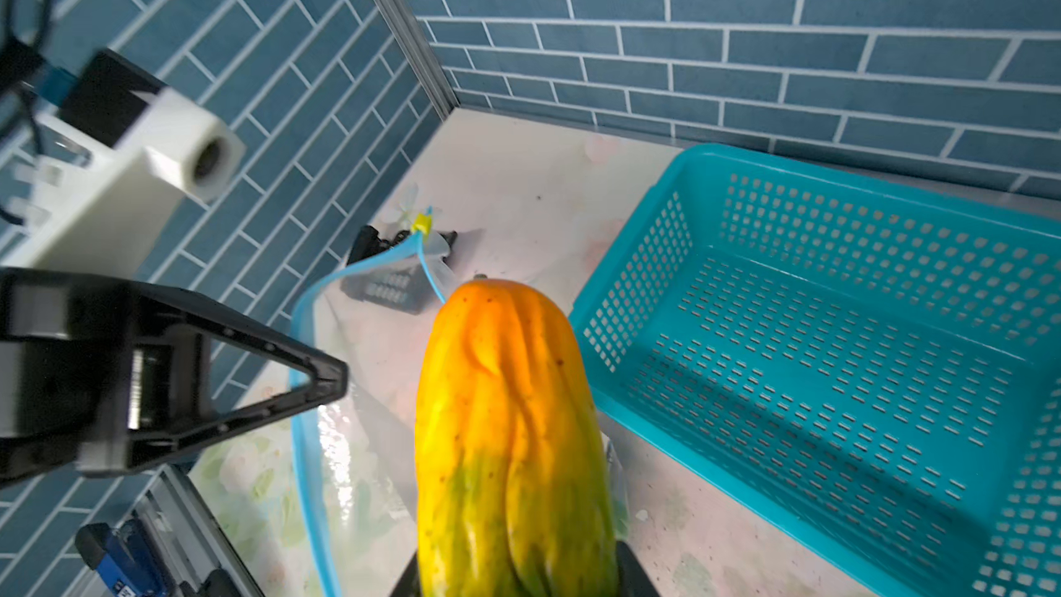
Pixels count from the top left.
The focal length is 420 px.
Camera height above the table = 43cm
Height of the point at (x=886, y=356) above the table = 0cm
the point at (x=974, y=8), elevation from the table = 15cm
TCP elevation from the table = 33cm
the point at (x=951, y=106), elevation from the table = 7cm
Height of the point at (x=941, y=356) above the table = 0cm
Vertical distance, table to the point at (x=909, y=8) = 15cm
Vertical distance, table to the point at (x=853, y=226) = 8cm
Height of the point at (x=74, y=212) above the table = 38cm
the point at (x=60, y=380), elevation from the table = 37cm
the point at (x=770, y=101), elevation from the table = 5cm
